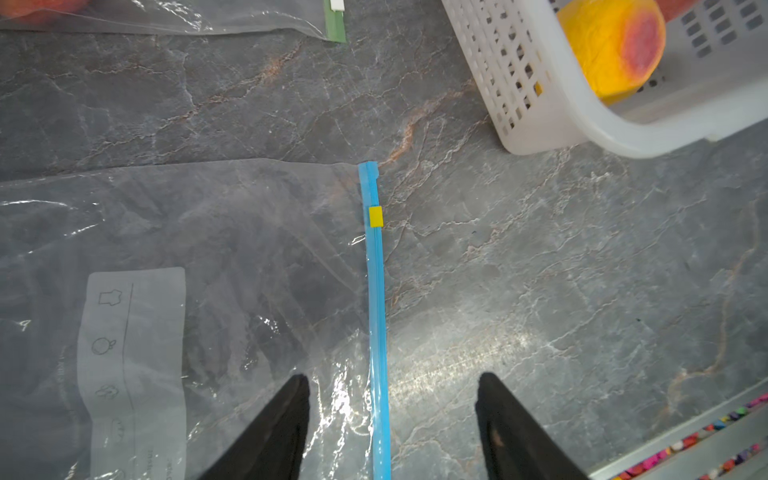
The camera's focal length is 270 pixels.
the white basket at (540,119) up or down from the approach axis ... up
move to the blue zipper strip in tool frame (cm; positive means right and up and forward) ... [-1.3, +3.9, +13.8]
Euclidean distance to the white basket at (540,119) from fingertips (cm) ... 15.4
